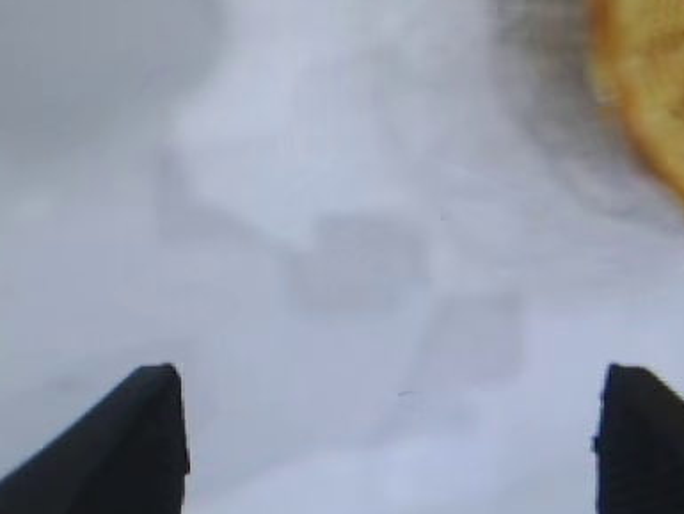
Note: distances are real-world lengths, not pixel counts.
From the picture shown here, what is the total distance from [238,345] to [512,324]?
2.66 inches

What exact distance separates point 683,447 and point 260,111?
0.132 m

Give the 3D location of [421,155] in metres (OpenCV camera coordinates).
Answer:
(0.019, -0.024, 0.216)

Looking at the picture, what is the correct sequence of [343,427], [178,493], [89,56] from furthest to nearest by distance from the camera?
[343,427] → [89,56] → [178,493]

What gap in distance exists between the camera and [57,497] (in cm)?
8.8

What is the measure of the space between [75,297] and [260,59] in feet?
0.219

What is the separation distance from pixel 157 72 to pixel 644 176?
0.396 ft

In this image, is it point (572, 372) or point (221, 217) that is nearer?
point (221, 217)

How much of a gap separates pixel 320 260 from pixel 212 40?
0.056 meters

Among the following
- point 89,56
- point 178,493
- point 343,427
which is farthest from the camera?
point 343,427

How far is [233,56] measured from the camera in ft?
0.669

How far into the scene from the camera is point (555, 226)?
22.5 cm

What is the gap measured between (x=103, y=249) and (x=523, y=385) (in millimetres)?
107

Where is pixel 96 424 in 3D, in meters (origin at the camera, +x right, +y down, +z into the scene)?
(-0.026, 0.018, 0.102)

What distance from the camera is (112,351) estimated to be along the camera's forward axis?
211 mm

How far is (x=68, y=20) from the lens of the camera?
19.6 centimetres

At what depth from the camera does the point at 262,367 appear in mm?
218

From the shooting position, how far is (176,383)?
0.117 metres

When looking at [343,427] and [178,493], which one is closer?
[178,493]

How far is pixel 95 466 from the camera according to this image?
9.3cm

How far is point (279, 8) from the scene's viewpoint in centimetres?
20.4

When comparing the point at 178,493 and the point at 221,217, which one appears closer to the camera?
the point at 178,493

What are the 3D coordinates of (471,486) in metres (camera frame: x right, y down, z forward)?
(0.033, 0.058, 0.234)
